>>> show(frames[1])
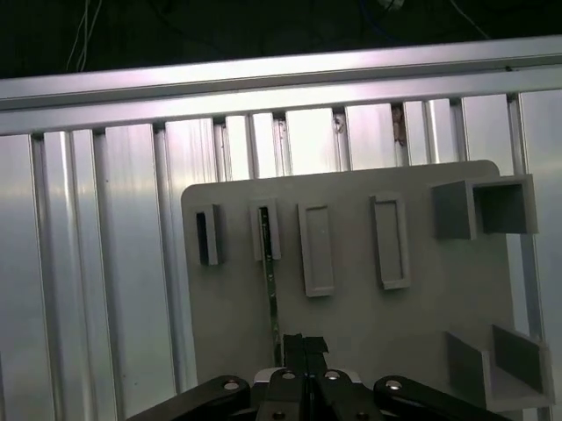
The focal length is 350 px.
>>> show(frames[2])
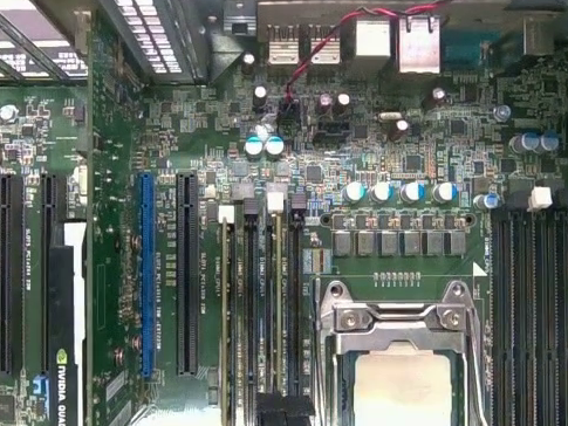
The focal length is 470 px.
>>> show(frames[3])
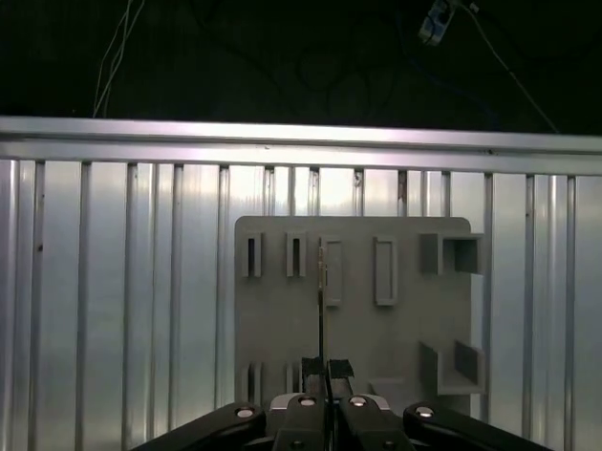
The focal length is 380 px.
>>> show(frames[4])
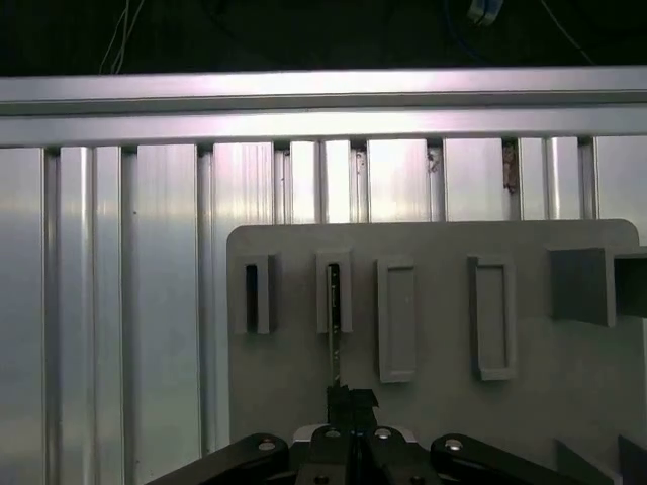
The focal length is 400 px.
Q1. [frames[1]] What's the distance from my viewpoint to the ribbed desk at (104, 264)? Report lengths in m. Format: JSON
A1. {"answer_m": 0.227}

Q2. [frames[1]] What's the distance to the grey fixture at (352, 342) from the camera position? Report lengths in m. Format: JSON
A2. {"answer_m": 0.221}

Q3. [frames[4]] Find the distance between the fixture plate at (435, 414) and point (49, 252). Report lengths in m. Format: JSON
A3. {"answer_m": 0.213}

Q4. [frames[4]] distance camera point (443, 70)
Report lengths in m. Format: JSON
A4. {"answer_m": 0.208}

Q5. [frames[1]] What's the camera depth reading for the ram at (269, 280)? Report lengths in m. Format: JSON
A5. {"answer_m": 0.210}

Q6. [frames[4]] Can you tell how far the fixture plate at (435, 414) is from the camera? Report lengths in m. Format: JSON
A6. {"answer_m": 0.196}

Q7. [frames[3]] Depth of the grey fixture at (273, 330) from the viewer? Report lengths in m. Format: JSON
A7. {"answer_m": 0.324}

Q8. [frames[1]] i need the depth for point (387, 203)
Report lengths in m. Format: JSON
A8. {"answer_m": 0.214}

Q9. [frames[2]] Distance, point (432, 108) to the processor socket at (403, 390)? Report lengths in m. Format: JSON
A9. {"answer_m": 0.129}

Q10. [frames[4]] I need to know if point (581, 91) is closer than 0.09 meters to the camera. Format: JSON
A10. {"answer": false}

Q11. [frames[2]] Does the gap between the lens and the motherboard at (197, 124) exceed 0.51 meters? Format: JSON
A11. {"answer": false}

